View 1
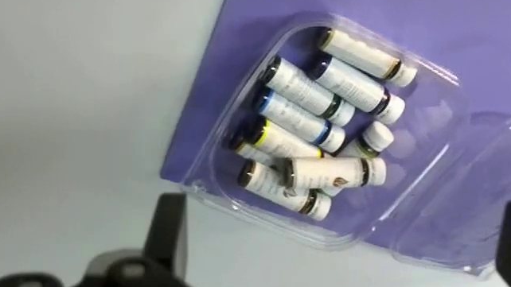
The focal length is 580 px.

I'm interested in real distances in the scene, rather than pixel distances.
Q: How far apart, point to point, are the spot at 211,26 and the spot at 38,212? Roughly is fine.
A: ~0.26 m
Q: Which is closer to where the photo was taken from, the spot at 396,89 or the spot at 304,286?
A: the spot at 396,89
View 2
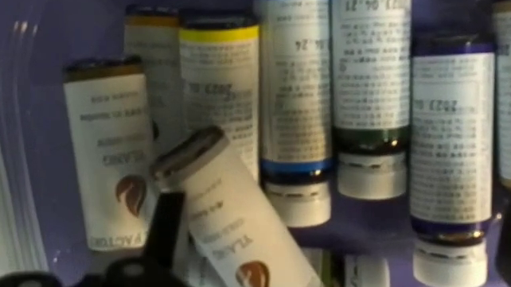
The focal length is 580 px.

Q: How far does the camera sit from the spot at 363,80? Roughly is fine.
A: ~0.18 m
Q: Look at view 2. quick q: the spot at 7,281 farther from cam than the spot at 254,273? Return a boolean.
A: false
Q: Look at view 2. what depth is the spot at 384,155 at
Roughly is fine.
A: ~0.18 m
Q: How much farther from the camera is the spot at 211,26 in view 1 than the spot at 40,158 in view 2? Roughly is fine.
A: 0.22 m
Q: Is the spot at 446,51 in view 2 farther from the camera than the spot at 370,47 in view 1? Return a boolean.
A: false
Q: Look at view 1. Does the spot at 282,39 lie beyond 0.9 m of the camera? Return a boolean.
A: false
